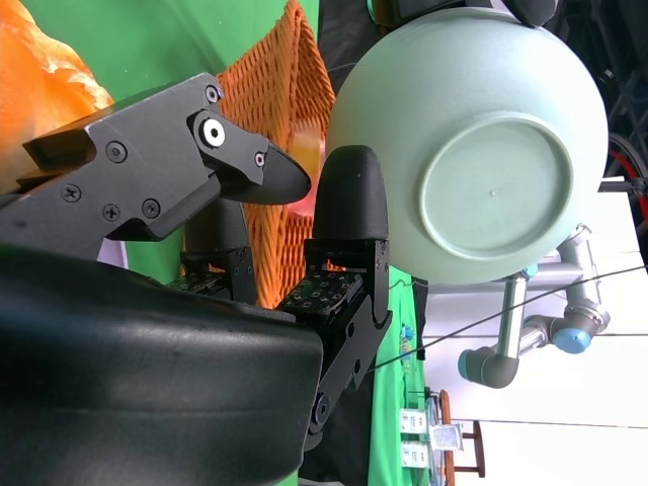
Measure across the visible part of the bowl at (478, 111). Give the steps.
Actual size ≈ 18.1 cm
Edge pixels: (407, 23), (541, 256)
Apparent size = sqrt((541 - 407)^2 + (256 - 23)^2) = 269 px
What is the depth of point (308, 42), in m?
0.360
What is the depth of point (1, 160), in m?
0.093
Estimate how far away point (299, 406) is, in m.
0.078
